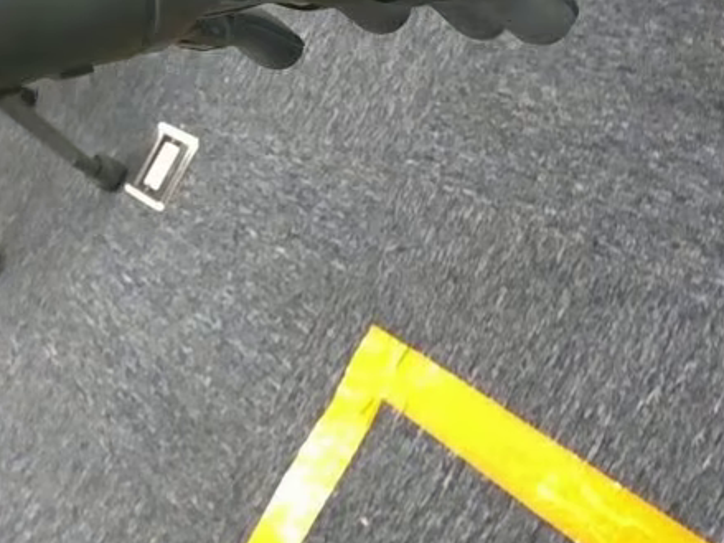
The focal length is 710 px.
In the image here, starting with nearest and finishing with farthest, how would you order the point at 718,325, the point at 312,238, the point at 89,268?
the point at 718,325 < the point at 312,238 < the point at 89,268

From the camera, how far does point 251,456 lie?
0.58m

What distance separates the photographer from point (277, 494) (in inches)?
21.94

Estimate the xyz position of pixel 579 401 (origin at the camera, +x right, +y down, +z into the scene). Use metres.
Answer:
(0.137, 0.082, 0.447)

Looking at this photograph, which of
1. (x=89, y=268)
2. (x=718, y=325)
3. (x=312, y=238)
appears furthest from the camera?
(x=89, y=268)

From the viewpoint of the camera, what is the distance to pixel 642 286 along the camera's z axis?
443 millimetres

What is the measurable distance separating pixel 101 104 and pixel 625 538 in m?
0.68

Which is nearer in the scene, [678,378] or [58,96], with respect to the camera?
[678,378]

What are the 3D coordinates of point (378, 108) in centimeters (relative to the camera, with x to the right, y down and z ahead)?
(1.4, -13.6, 58.4)

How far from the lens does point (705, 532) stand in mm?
396

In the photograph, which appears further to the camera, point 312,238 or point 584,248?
point 312,238

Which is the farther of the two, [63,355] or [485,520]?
[63,355]

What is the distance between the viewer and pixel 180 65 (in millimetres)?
737

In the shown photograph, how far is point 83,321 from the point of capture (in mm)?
732

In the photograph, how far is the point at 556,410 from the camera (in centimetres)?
45.4

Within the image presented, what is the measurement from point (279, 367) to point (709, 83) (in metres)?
0.38

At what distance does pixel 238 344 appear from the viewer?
614 millimetres

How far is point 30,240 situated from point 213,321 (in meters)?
0.31

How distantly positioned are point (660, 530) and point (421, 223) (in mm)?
259

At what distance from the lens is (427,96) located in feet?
1.84

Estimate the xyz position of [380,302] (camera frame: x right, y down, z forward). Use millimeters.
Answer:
(14, 23, 545)

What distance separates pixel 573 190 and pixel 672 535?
221mm

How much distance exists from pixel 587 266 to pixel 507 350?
0.256ft
